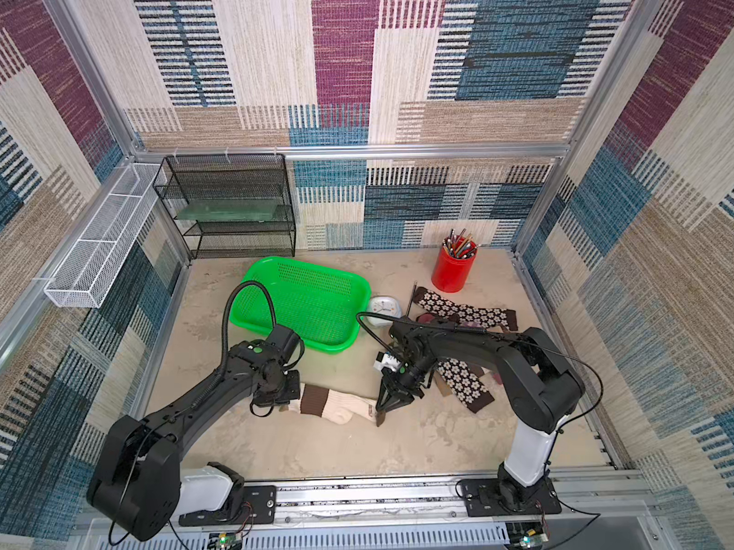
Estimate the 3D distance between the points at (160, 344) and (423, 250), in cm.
92.8
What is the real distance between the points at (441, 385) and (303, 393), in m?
0.361
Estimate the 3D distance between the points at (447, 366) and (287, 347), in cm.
46.5
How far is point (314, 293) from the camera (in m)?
1.099
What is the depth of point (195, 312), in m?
1.084
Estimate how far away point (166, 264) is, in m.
1.146
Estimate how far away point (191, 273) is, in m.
1.188
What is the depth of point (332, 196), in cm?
110.0
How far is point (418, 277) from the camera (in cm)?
117.1
